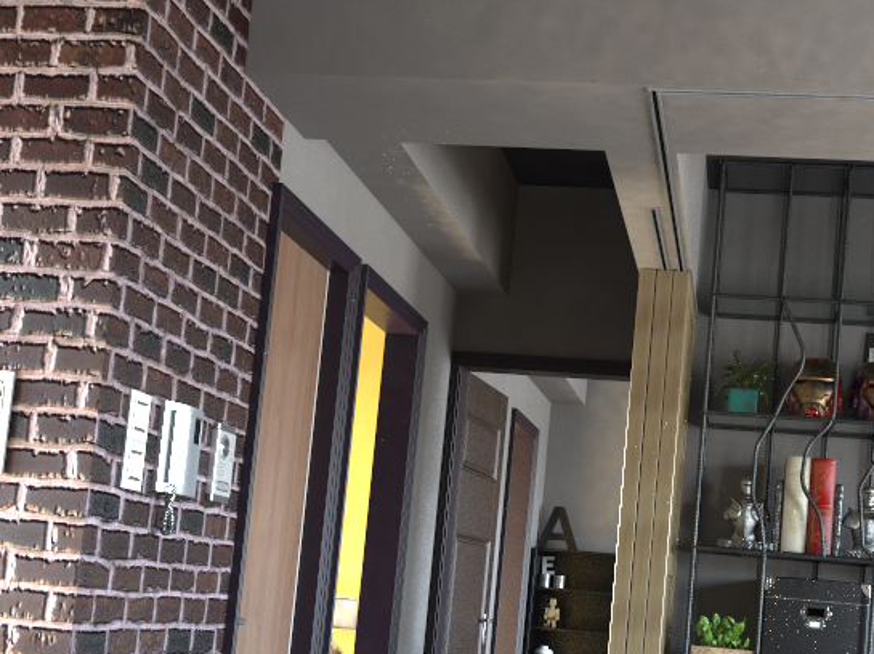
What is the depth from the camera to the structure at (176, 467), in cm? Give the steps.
Edges: (186, 404), (170, 534)
True size across the view ≈ 37.1 cm
Apparent size = √((186 − 170)² + (534 − 404)²) = 131 px
Focal length ≈ 1420 px
Distance from the camera = focal length × true size ÷ apparent size = 1420 × 37.1 ÷ 131 = 402.2 cm
